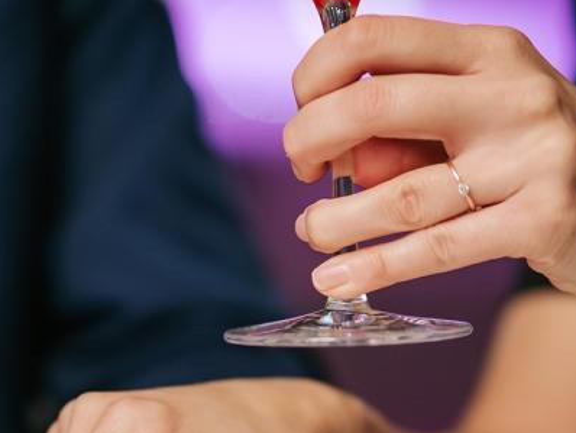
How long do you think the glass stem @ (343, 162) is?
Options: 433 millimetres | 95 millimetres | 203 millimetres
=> 95 millimetres
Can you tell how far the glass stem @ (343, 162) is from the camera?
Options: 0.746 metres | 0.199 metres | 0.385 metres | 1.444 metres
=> 0.746 metres
